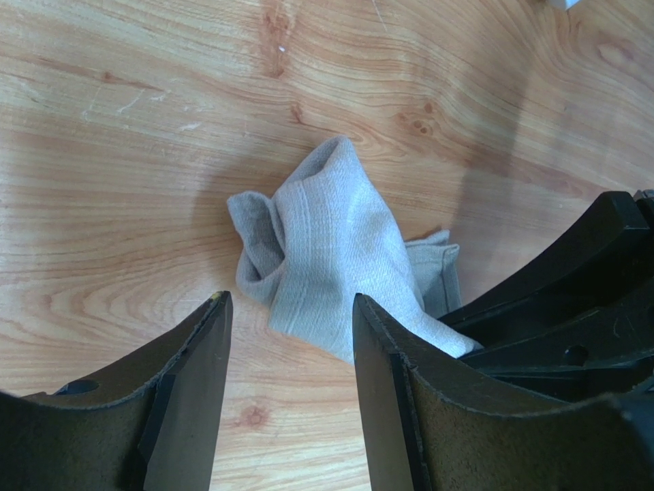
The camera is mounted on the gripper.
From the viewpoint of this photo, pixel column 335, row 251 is 0.169 m away.
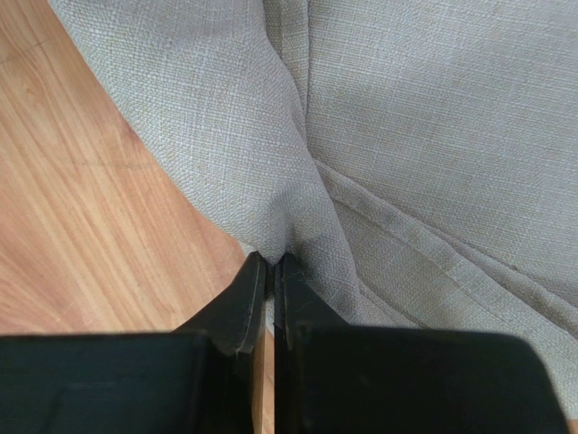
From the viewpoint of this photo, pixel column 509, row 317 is 0.157 m away.
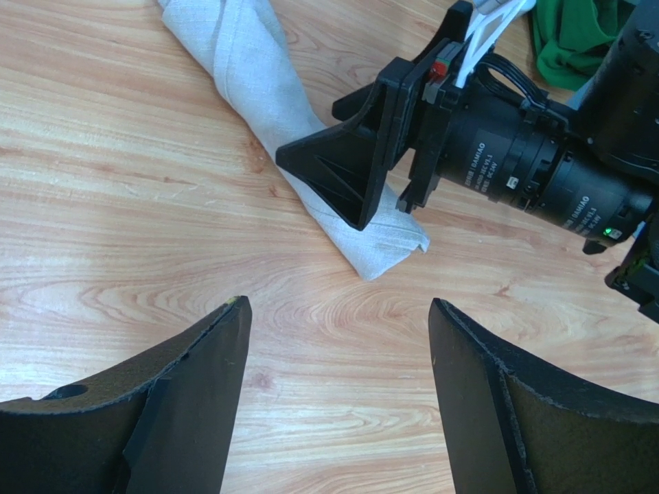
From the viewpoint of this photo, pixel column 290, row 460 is 0.338 m away.
